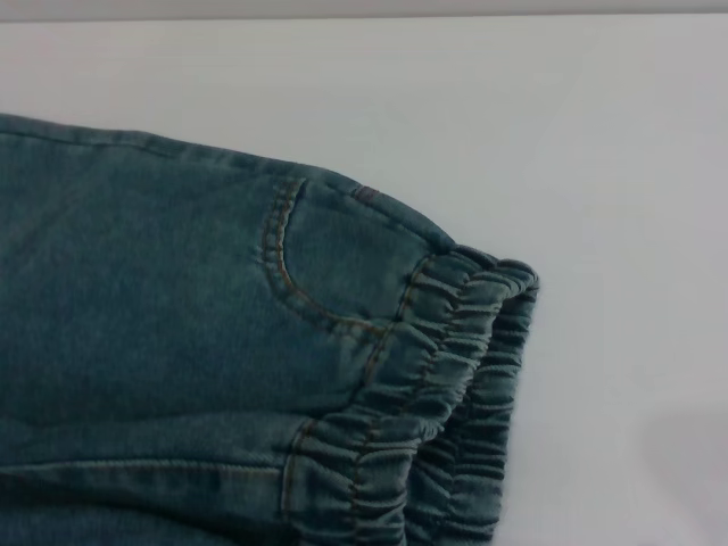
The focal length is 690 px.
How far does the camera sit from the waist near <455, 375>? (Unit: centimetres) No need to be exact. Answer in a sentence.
The range from the camera to the waist near <455, 375> is 27 cm.
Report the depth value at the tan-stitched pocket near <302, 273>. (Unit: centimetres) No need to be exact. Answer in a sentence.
The distance between the lens and the tan-stitched pocket near <302, 273> is 32 cm.
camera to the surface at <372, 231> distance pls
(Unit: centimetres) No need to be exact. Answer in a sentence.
From where the picture was taken, the surface at <372, 231> is about 33 cm away.
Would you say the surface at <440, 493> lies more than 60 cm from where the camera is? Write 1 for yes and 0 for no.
0
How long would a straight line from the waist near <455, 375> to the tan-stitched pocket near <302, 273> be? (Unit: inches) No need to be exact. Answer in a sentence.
Taking depth into account, the waist near <455, 375> and the tan-stitched pocket near <302, 273> are 4 in apart.
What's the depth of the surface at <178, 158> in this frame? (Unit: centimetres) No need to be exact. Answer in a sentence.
Measured from the camera, the surface at <178, 158> is 38 cm away.
